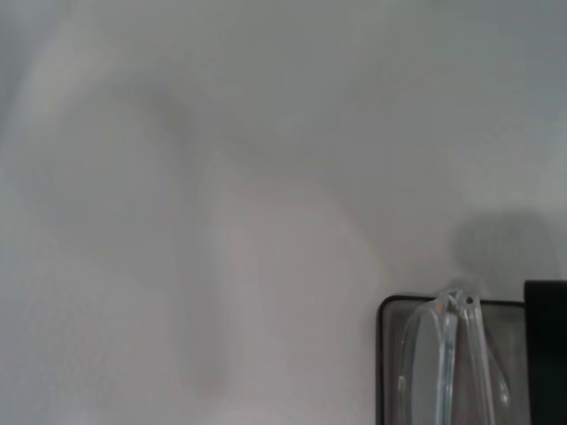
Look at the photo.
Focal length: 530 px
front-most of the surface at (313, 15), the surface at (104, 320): The surface at (104, 320).
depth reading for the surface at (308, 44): 29.8 centimetres.
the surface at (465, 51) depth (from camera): 29.3 centimetres.
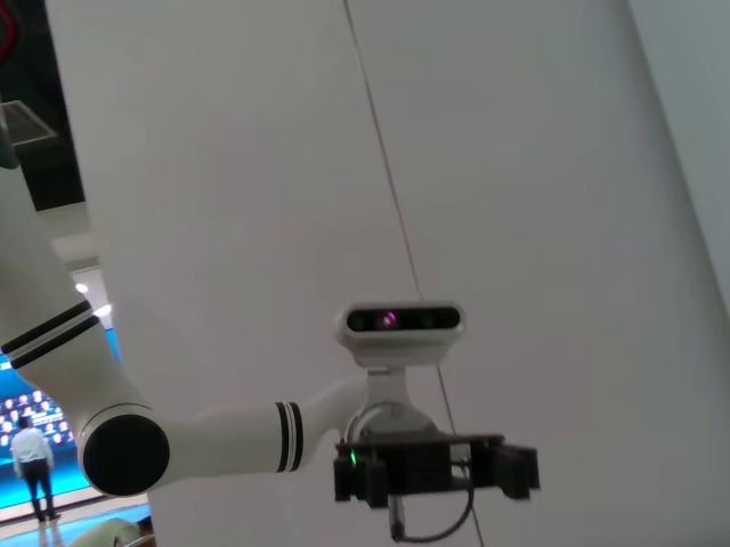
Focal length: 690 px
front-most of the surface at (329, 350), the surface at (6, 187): The surface at (6, 187).
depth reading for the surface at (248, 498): 87.4 centimetres.
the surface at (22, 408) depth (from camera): 490.6 centimetres.
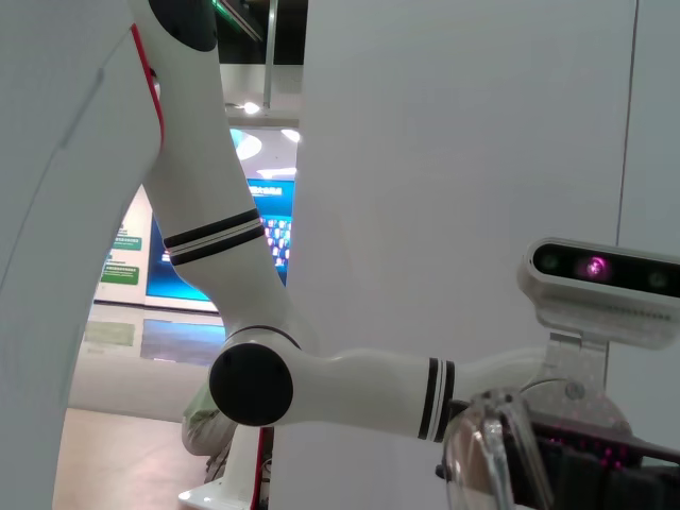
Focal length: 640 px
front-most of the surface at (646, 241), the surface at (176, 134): The surface at (176, 134).
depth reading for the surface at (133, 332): 489.3 centimetres.
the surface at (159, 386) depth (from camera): 374.2 centimetres.
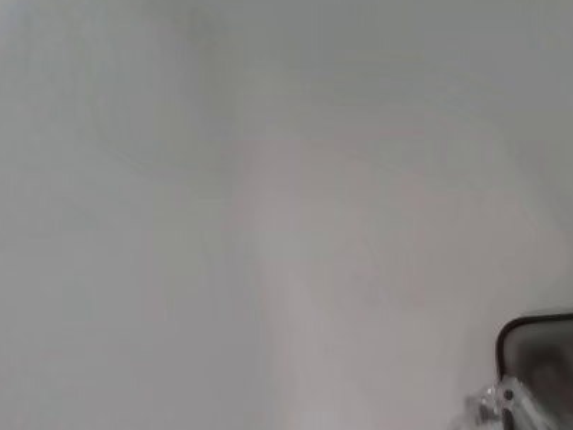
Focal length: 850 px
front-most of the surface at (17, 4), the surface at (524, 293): The surface at (524, 293).
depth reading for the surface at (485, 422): 24.2 centimetres.
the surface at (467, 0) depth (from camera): 26.8 centimetres.
